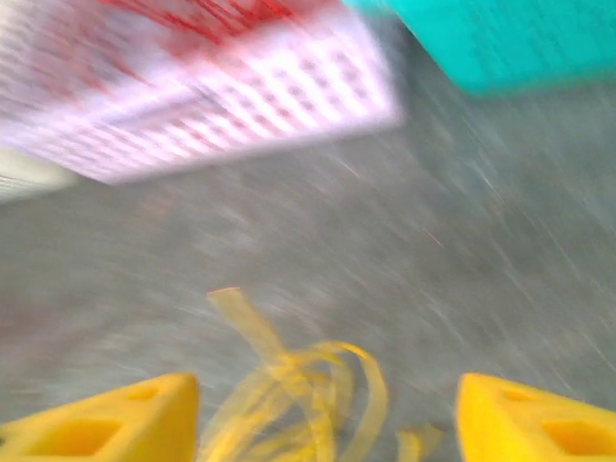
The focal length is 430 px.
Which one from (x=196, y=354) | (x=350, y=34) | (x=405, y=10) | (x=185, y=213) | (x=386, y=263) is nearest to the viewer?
(x=405, y=10)

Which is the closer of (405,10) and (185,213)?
(405,10)

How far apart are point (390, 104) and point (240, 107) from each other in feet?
0.259

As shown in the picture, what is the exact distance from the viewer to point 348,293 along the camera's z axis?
21.9 cm

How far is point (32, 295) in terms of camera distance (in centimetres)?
33.0

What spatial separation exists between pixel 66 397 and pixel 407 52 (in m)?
0.300

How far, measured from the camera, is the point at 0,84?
27.4 centimetres

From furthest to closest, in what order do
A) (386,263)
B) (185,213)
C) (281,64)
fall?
(185,213), (386,263), (281,64)

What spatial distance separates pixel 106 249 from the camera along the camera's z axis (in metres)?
0.312

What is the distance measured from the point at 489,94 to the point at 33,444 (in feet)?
0.765

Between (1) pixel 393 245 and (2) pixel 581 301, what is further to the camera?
(1) pixel 393 245

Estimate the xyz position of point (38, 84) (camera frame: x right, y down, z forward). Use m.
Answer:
(-0.181, -0.099, 0.297)

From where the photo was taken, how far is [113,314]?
286mm

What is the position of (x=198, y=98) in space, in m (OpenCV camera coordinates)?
(-0.054, -0.065, 0.215)

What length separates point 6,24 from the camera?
0.278m

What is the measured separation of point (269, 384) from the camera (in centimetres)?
22.0

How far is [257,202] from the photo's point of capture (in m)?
0.267

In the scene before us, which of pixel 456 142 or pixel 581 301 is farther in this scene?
pixel 456 142

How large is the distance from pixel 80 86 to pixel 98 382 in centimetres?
21.2

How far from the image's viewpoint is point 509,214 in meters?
0.198

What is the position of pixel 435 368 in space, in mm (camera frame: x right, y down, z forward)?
(56, 61, 188)

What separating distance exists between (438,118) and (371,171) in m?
0.046
